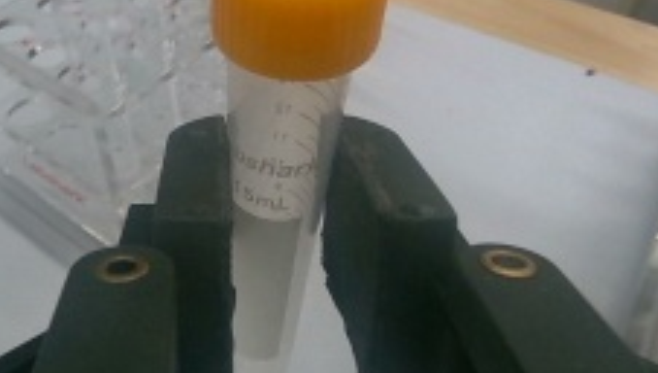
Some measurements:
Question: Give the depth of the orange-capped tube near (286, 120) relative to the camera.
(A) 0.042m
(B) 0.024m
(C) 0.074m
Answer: C

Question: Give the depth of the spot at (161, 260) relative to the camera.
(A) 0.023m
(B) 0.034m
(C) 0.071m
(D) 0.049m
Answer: C

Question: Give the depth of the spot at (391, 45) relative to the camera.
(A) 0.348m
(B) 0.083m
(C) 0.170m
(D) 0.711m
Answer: A

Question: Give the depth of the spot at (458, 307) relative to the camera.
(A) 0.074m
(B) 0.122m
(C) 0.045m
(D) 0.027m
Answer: A

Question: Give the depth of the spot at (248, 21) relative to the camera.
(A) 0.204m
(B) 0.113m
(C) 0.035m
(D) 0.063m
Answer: D

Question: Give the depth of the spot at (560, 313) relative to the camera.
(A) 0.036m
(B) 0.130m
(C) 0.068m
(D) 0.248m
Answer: C

